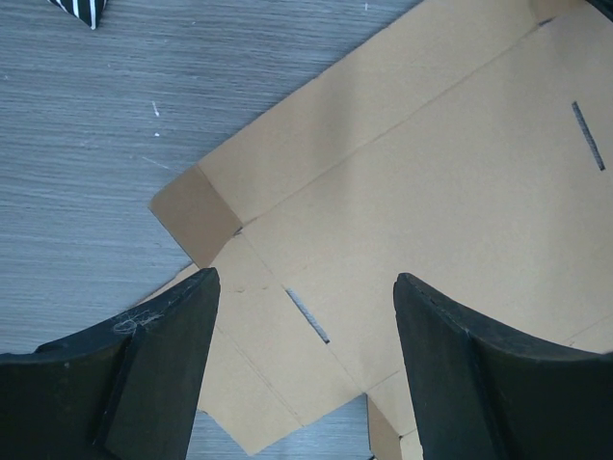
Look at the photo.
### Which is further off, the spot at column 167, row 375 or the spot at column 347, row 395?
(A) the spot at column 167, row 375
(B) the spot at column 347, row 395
B

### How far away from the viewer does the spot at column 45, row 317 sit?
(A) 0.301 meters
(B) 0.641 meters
A

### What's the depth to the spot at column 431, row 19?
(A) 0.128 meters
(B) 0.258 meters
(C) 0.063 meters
B

